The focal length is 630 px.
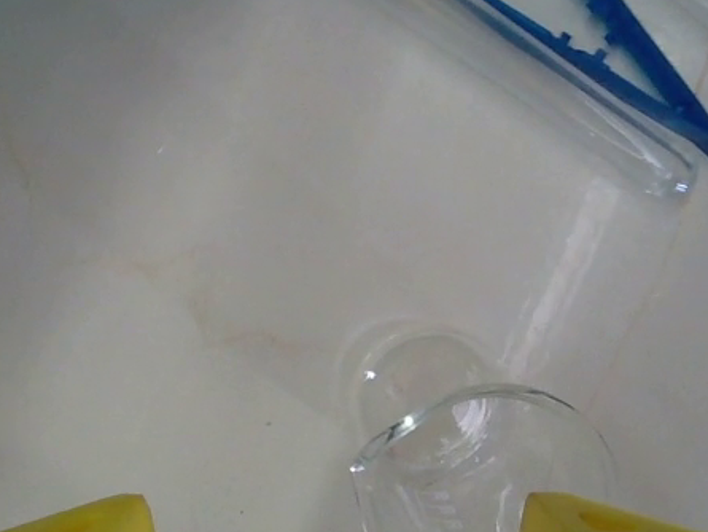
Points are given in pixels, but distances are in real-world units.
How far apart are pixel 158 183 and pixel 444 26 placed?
0.084 metres

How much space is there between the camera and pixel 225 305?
0.167 meters

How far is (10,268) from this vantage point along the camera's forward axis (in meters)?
0.161

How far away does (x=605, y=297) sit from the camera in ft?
0.575

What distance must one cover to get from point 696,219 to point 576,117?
4.4cm

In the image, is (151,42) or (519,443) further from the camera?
(519,443)

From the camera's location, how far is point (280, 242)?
0.166 meters

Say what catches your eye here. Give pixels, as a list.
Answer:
- small clear glass flask [478, 494]

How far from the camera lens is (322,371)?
0.171 meters

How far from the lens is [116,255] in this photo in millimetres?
163

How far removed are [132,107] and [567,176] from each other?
4.54 inches

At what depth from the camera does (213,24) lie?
0.159m

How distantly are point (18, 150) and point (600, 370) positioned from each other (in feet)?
0.551

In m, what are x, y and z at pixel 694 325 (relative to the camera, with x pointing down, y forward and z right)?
(0.017, 0.178, 0.096)

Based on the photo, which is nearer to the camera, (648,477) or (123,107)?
(123,107)

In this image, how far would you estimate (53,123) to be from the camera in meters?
0.158

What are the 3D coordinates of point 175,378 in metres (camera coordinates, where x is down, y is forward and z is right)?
(0.031, 0.168, -0.049)
